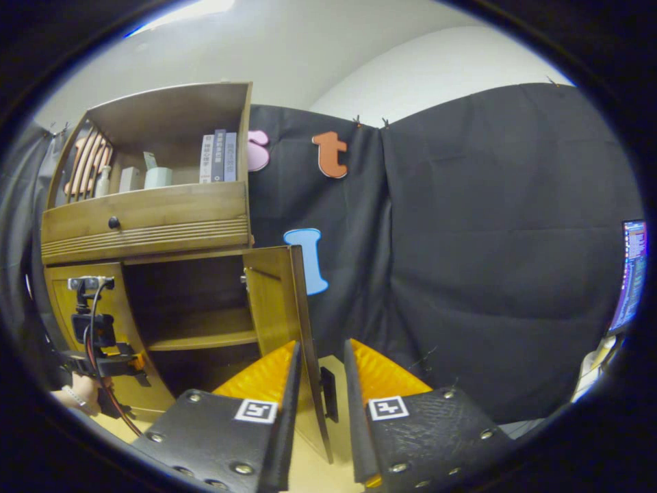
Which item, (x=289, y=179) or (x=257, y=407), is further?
(x=289, y=179)

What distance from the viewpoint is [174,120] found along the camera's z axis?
0.511 m

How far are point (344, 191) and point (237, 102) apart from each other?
24.33 inches

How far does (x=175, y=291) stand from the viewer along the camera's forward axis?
56.6cm

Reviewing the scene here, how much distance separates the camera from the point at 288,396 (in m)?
0.075

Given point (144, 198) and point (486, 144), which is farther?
point (486, 144)

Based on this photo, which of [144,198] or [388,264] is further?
[388,264]

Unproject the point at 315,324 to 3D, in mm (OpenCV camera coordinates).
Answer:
(-44, 320, 758)

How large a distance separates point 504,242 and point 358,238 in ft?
1.825

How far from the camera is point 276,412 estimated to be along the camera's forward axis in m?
0.059

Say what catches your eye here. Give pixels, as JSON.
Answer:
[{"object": "pale wooden floor", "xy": [319, 472]}]

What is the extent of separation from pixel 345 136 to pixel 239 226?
97.7 centimetres

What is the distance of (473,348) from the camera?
0.581 metres

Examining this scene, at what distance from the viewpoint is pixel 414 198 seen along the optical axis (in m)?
0.862

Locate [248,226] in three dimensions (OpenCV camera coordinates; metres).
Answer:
(-0.146, -0.042, 0.384)

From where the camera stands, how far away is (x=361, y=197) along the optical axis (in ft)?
3.121

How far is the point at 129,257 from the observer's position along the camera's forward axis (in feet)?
0.883

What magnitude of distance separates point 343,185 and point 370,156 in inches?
10.38
